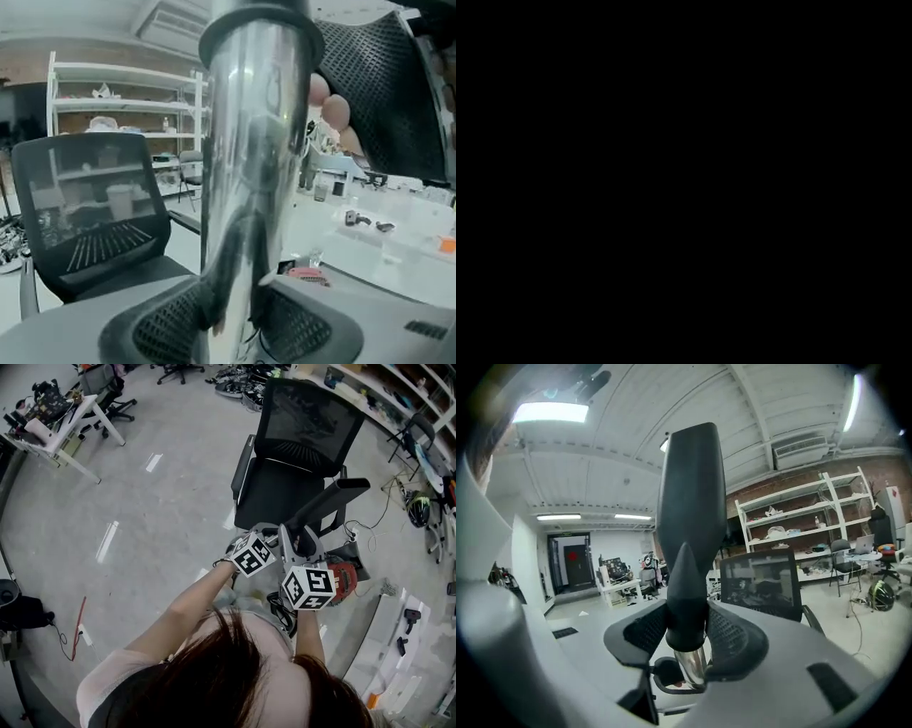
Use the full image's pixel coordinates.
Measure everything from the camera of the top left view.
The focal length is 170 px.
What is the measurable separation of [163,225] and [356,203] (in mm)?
3862

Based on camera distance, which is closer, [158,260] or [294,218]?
[158,260]

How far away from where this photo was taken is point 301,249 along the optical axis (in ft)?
5.26

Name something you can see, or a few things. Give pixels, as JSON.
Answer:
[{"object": "wand", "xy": [253, 118]}]

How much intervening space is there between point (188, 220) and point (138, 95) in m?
2.82

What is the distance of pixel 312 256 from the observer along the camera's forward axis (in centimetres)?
148.6

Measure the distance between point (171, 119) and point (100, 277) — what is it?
3032mm

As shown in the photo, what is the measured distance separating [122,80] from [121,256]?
274.7 centimetres

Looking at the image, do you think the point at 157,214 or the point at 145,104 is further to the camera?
the point at 145,104

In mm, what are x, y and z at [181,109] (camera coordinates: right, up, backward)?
(-736, 1162, -2666)

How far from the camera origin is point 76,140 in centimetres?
50.2

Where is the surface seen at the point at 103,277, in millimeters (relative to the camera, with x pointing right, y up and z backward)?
(-464, -352, -523)

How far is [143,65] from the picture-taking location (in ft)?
8.37

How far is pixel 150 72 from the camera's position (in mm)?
2092

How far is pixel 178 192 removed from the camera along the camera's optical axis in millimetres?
2844

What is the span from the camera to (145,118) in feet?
9.06

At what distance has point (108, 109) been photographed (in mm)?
2297

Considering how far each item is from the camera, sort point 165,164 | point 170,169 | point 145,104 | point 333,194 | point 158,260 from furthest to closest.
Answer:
point 333,194
point 170,169
point 165,164
point 145,104
point 158,260
